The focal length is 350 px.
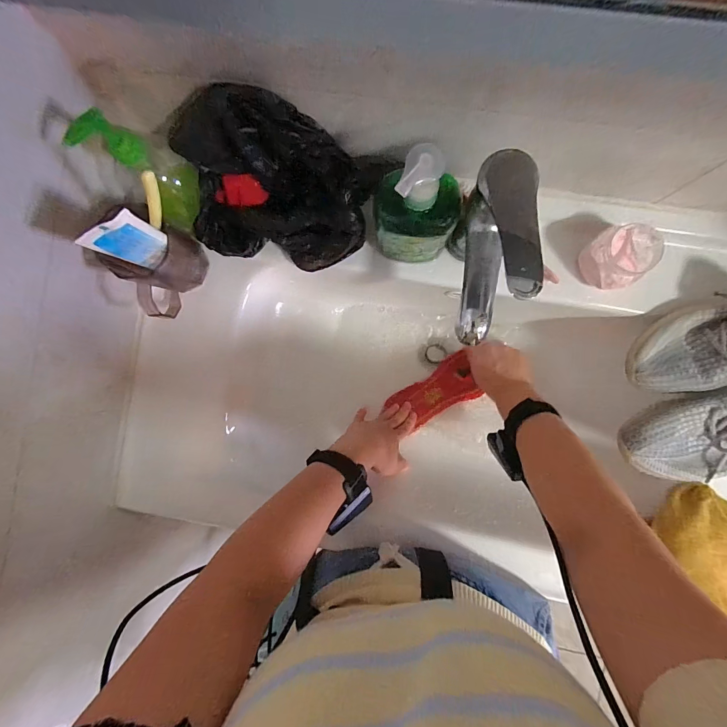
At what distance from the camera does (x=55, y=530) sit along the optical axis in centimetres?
38.5

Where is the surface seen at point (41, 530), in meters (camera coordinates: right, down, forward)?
(-0.338, 0.175, 0.369)

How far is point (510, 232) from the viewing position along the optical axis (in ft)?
0.853

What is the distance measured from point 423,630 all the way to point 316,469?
0.611ft

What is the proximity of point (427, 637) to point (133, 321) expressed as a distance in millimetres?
463

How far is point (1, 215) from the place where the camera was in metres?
0.291

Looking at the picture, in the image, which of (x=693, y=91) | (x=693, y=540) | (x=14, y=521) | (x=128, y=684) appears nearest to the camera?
(x=128, y=684)

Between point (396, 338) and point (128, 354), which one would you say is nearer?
point (128, 354)

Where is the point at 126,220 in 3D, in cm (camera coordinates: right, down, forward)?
(-20.6, -12.5, 30.5)

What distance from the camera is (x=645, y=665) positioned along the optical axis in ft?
0.689

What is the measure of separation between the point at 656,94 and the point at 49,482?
2.208 feet

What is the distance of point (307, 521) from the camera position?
33.4 centimetres

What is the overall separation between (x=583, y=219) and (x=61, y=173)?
546 millimetres

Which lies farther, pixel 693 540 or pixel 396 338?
pixel 396 338

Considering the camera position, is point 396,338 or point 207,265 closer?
point 207,265

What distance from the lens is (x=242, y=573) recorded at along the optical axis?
281mm

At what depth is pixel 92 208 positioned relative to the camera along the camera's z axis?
0.371 meters

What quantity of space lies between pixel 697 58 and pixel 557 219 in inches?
6.45

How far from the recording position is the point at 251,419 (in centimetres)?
49.4

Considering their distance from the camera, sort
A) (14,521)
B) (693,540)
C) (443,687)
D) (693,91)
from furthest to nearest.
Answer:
(693,540) → (14,521) → (693,91) → (443,687)

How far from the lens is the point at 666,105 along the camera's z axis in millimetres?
291

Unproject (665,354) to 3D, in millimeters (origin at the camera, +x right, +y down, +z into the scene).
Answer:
(345, -10, 400)

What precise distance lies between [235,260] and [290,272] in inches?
2.74
